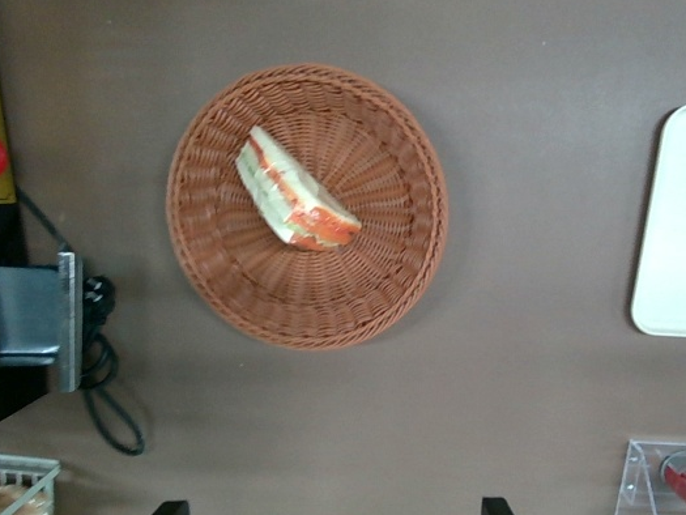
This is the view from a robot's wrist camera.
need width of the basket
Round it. approximately 12 inches
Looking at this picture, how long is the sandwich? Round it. approximately 6 inches
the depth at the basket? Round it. approximately 23 inches
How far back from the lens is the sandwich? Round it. approximately 18 inches
